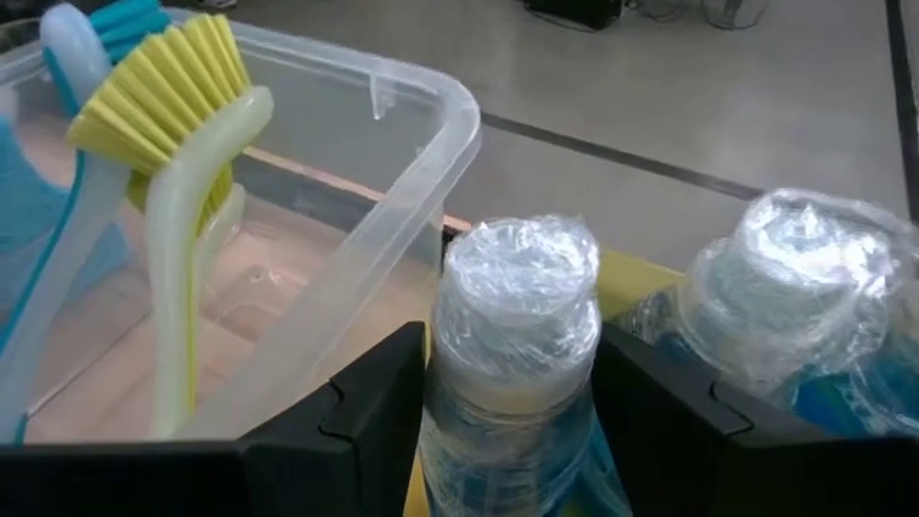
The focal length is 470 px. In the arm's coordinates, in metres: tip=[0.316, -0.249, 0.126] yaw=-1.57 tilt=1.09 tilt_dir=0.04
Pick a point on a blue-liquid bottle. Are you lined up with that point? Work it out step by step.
Blue-liquid bottle: pixel (517, 287)
Going straight down, the gripper lands at: (513, 337)
Offset right in the picture: about 0.000 m
Offset up in the picture: about -0.006 m (measured parallel to the ground, though from here the point appears above the landing spot)
Picture right, in the arm's axes = (cos(yaw), sin(yaw)) = (cos(-1.57), sin(-1.57)) = (0.001, -1.000)
Picture up, in the arm's axes = (-sin(yaw), cos(yaw)) = (1.000, 0.001)
Move = offset right * picture right + offset up * picture up = 0.000 * (0.001, -1.000) + (-0.006) * (1.000, 0.001) = (-0.006, 0.000) m
Goal = tip + move = (0.316, -0.249) + (-0.006, 0.000) = (0.310, -0.249) m
Distance to move = sqrt((-0.006)^2 + 0.000^2) = 0.006 m
Lined up (within 0.02 m)? 0.006 < 0.02, so yes
